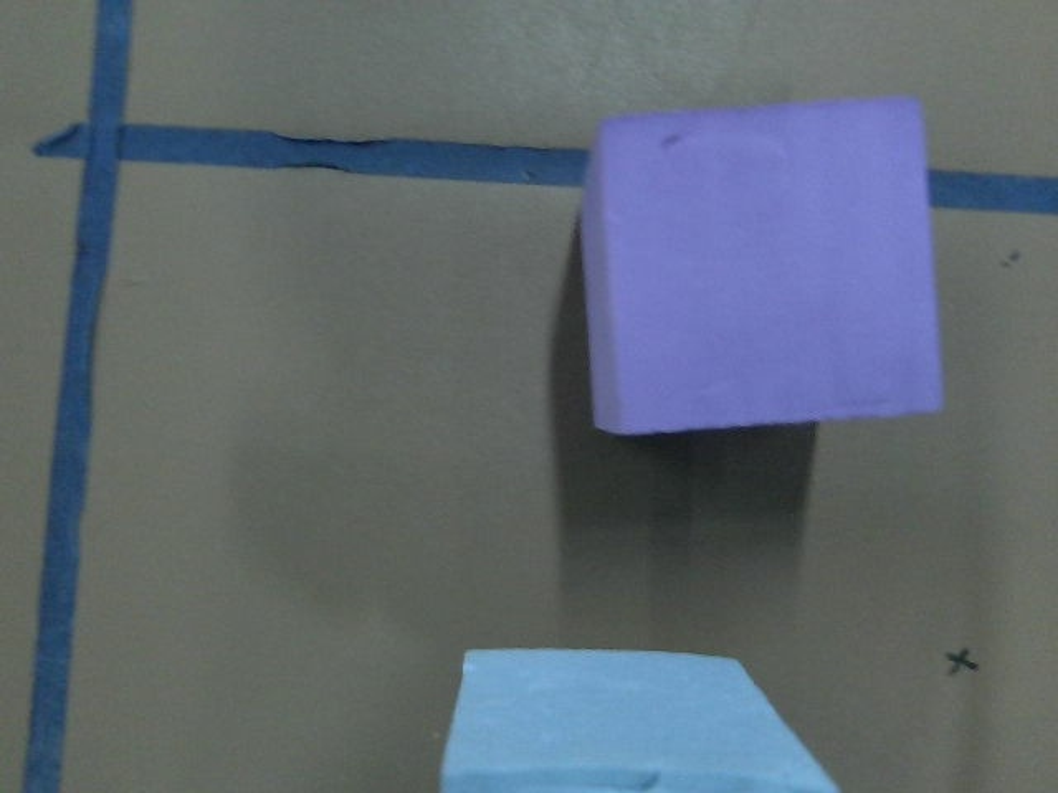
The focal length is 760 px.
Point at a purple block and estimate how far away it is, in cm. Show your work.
Pixel: (757, 251)
Edge pixels: (747, 108), (769, 423)
Size in pixels = sqrt((769 - 747)^2 + (423 - 108)^2) = 316 px
Physical size: about 6.0 cm
Distance from the camera = focal length * physical size / size in pixels = 760 * 6.0 / 316 = 14.4 cm
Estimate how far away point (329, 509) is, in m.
0.20
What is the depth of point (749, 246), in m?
0.14
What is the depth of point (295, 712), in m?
0.20
